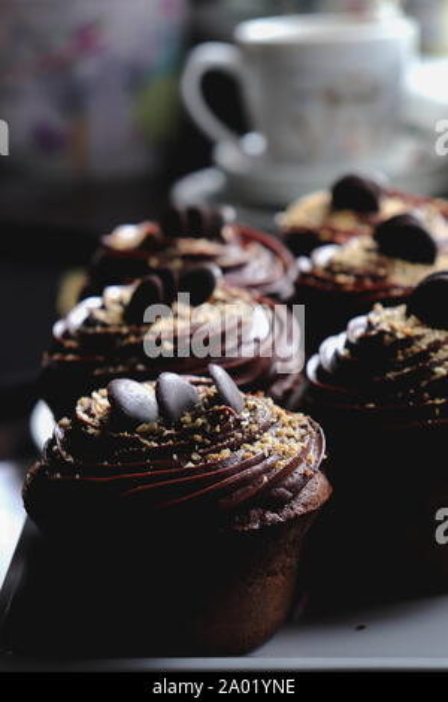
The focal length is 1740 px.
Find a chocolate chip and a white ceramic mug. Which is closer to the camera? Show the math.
Chocolate chip: at (405, 239), depth ≈ 53.0 cm
White ceramic mug: at (311, 82), depth ≈ 65.1 cm
Compare the depths: 53.0 < 65.1
Closer: chocolate chip
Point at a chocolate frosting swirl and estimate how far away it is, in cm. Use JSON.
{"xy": [179, 463], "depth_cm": 42.5}
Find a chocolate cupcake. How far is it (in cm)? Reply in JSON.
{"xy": [176, 513], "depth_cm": 41.9}
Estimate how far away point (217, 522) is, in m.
0.42
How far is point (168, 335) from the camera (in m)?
0.49
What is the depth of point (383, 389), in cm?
45.7
